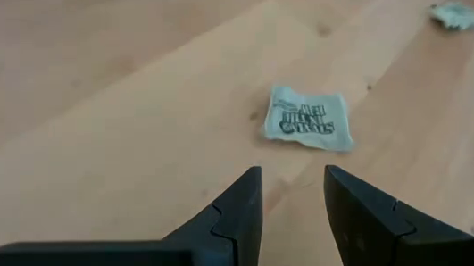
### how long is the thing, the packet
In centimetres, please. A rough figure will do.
5 centimeters

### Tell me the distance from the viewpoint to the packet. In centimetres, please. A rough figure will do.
16 centimeters

